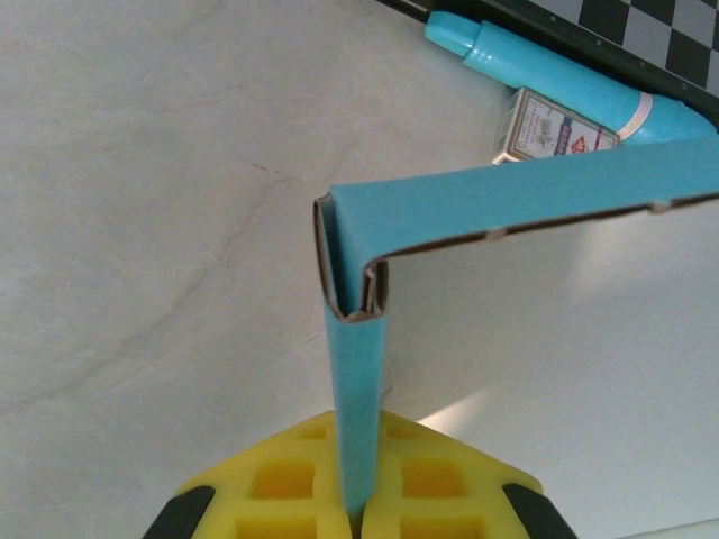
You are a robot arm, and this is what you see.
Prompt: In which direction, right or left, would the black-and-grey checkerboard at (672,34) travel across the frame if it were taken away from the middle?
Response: right

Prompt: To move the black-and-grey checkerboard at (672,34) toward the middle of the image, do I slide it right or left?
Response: left

